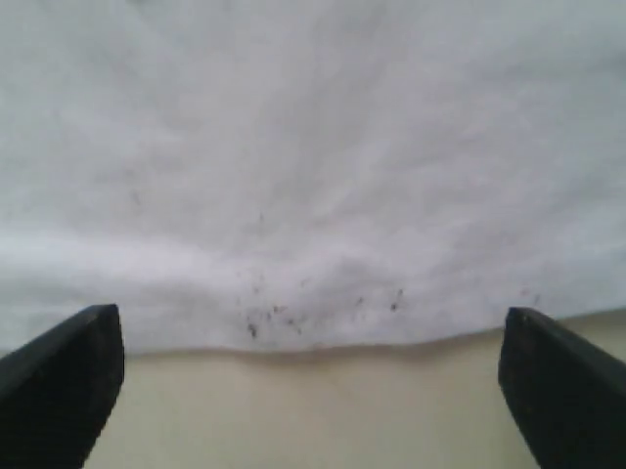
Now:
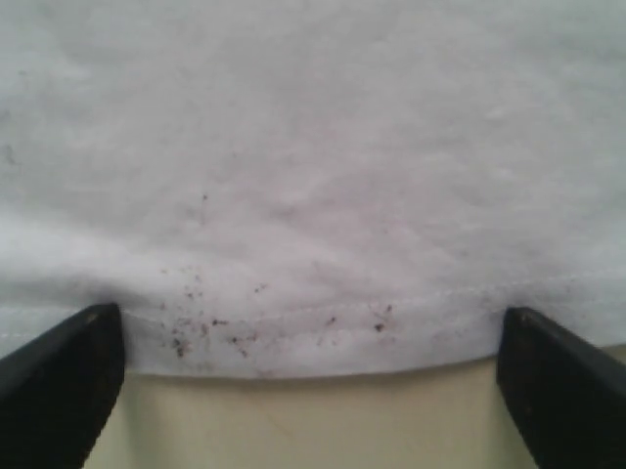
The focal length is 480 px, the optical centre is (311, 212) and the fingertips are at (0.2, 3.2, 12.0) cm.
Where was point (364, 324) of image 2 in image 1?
[383, 305]
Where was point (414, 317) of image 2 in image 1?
[421, 297]
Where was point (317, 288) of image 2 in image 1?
[347, 278]
